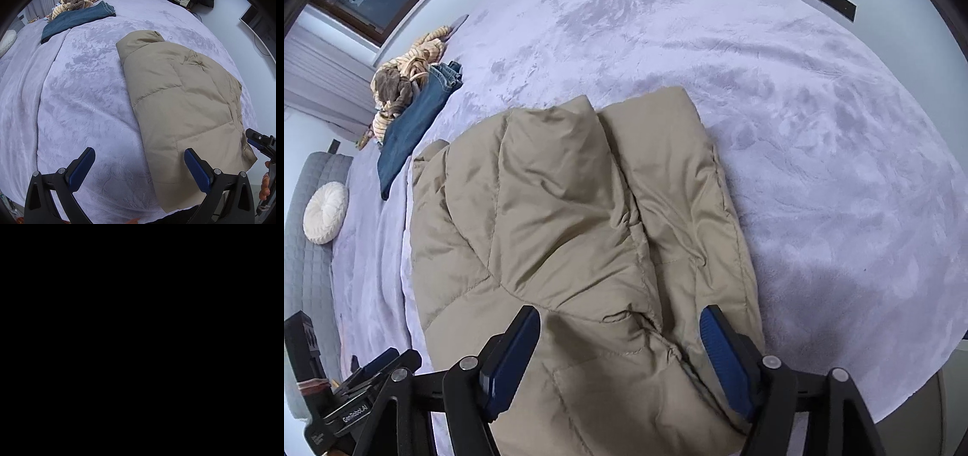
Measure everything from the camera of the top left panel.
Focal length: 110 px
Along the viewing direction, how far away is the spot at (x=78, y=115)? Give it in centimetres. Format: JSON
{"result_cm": 22.2}
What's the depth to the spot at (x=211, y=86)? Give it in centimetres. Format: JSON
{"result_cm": 14.8}
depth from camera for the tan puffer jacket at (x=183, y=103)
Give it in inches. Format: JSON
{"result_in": 5.6}
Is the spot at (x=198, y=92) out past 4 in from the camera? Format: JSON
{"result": true}
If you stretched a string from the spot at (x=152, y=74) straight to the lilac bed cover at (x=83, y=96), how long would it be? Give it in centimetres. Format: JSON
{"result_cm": 17.2}
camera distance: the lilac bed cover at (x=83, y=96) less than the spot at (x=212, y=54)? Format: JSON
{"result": true}
